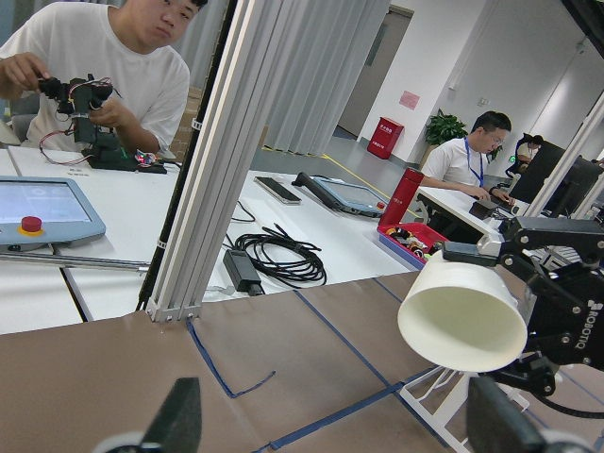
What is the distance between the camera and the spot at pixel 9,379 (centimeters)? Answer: Approx. 39.5 cm.
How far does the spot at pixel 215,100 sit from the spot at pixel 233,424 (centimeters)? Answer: Approx. 34.0 cm.
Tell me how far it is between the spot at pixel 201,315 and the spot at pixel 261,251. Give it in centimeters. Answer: Approx. 34.3 cm.
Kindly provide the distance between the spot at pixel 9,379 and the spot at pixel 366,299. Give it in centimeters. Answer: Approx. 54.2 cm.
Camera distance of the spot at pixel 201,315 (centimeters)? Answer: Approx. 57.1 cm.
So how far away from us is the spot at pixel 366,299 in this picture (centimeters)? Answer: Approx. 78.3 cm.
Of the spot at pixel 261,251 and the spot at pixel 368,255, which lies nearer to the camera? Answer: The spot at pixel 261,251.
